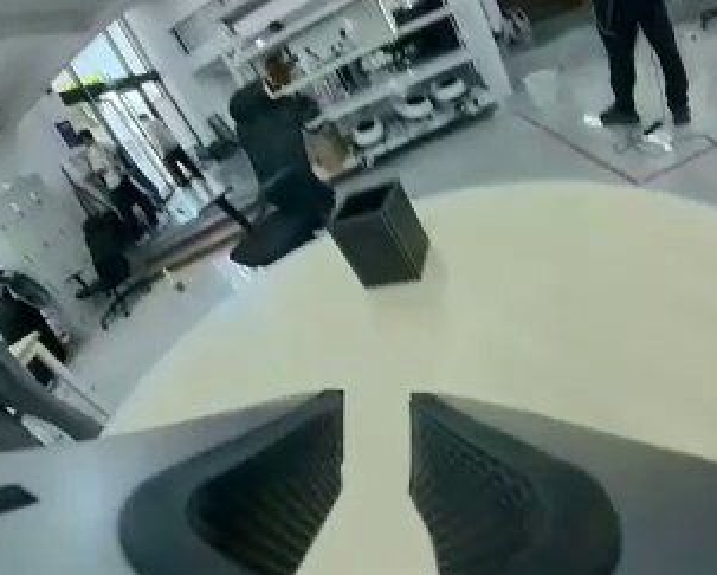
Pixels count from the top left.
Tell me the distance from the viewpoint to the pen holder seen at x=379, y=235.
[A] 10.1in
[B] 17.5in
B
What is the true 3D distance from point x=675, y=308 to the pen holder seen at x=379, y=235?
[A] 28.9in
[B] 13.2in
B
the camera and point x=675, y=308 less than 7.5in apart?
[A] Yes
[B] No
B
I'd like to know the distance between point x=462, y=273 and point x=398, y=311.
[A] 3.8in
[B] 2.3in
A
What's the spatial distance between point x=642, y=263 and point x=408, y=176?
[A] 66.4in
[B] 28.2in
[C] 101.9in
[D] 43.2in
C
What's the distance to point x=408, y=176 from the camera position?
[A] 108.6in
[B] 173.2in
A
